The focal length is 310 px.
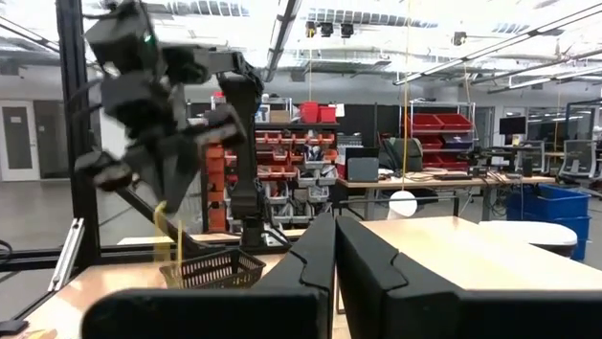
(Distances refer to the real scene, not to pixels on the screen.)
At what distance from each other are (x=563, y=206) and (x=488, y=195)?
1.654 ft

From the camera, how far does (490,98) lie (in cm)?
440.7

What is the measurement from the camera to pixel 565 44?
13.677 feet

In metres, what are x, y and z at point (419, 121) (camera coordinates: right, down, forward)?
(1.534, -0.624, 4.008)

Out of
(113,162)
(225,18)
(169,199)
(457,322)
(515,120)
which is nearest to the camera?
(457,322)

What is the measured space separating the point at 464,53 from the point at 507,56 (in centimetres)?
58.2

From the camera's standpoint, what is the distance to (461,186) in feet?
7.562

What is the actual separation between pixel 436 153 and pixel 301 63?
2.118 metres

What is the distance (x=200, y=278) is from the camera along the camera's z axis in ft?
1.887

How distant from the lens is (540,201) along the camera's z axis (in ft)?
7.862

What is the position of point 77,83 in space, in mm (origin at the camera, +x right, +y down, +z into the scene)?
(-456, -174, 629)

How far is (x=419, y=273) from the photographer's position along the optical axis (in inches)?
2.46

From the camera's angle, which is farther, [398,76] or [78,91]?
[398,76]

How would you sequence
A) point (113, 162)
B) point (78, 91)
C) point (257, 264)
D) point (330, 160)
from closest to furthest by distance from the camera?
point (113, 162) → point (257, 264) → point (78, 91) → point (330, 160)

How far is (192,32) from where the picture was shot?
12.195 feet

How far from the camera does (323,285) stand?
0.189 ft

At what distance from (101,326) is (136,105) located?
33.1 cm

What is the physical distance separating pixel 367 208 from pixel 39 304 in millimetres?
2369

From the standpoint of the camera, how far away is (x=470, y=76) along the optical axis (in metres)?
4.391

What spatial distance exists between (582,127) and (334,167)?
4320 mm

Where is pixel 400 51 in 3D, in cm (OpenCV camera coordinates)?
(134.6, -159.8, 419.5)

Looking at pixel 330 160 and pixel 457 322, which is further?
pixel 330 160

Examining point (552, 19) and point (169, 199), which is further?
point (552, 19)
